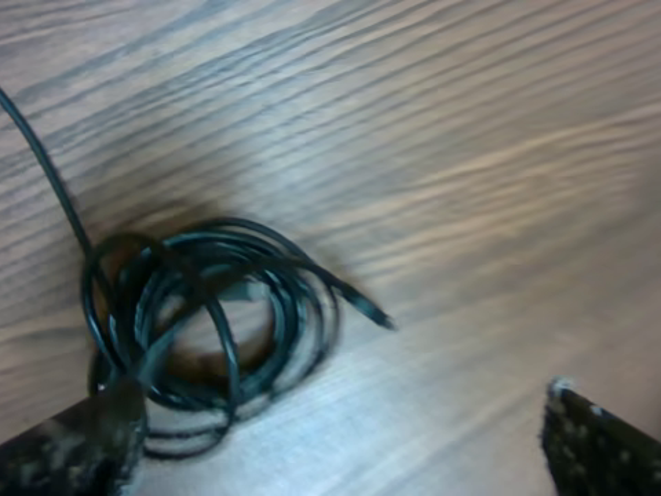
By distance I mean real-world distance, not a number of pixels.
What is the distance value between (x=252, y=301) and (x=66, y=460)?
7.02 inches

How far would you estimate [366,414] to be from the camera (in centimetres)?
28.1

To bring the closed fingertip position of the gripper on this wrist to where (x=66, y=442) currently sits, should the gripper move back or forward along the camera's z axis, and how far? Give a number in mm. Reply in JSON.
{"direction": "back", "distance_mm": 24}

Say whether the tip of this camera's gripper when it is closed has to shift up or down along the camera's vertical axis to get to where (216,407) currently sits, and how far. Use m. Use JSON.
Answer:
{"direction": "down", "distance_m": 0.053}

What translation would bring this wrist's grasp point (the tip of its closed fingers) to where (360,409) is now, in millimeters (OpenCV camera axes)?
(15, 68, 185)

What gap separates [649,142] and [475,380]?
20.4cm

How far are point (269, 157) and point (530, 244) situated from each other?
0.177 metres

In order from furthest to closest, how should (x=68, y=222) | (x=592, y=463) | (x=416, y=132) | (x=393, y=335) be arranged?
(x=393, y=335)
(x=416, y=132)
(x=68, y=222)
(x=592, y=463)

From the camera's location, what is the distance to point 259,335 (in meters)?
0.255

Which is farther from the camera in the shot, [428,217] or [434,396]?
[434,396]

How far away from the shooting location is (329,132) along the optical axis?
0.800ft

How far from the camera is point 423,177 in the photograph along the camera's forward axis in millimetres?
262

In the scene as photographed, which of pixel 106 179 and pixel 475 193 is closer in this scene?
pixel 106 179

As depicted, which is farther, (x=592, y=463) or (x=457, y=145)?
(x=457, y=145)

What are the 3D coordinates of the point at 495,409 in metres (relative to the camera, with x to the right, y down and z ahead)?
(0.115, 0.113, 0.306)

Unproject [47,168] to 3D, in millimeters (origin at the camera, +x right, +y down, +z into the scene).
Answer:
(-132, -37, 214)

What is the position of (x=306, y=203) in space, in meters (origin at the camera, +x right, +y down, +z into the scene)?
(-0.013, -0.025, 0.248)

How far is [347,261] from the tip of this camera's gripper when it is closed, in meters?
0.167

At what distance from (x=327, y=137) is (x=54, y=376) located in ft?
0.616

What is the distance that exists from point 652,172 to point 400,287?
202mm

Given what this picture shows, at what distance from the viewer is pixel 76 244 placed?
224 millimetres

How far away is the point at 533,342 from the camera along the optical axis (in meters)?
0.303

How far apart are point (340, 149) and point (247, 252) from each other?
76 mm

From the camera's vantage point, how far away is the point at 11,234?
0.217 m

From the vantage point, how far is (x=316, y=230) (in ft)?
0.826

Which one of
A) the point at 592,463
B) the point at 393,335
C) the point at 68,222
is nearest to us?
the point at 592,463

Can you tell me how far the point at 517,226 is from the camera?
0.929 feet
